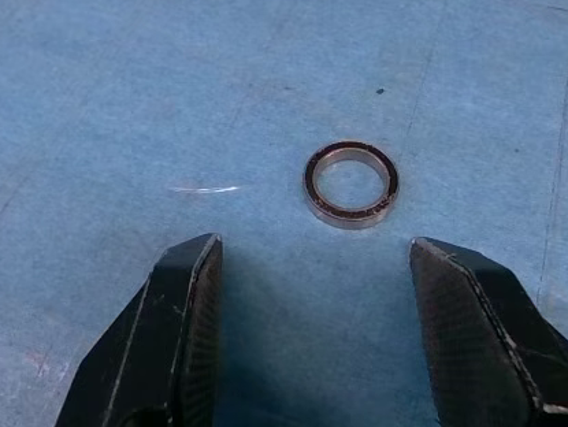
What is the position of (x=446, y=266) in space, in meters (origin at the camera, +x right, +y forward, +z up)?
(0.024, 0.083, -0.008)

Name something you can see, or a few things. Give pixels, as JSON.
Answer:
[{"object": "small ring", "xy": [352, 184]}]

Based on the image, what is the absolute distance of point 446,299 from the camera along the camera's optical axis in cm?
8.3

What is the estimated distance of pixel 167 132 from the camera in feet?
0.43

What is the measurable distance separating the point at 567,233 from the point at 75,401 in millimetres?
101

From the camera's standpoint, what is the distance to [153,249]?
0.377ft

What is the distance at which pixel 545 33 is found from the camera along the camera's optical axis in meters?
0.15

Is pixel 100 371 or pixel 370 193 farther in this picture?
pixel 370 193

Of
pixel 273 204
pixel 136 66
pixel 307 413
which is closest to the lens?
pixel 307 413

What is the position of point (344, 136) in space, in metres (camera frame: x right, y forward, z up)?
(0.014, 0.131, 0.019)

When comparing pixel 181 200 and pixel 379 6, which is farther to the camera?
pixel 379 6

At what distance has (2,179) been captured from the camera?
4.92 inches

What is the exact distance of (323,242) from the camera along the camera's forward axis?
11.6cm

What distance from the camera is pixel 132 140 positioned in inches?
5.15

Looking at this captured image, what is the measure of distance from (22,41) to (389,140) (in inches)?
4.24

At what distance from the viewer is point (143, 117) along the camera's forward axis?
0.442 ft

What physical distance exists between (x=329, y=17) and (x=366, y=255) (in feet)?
0.25

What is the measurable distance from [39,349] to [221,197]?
4.9 cm
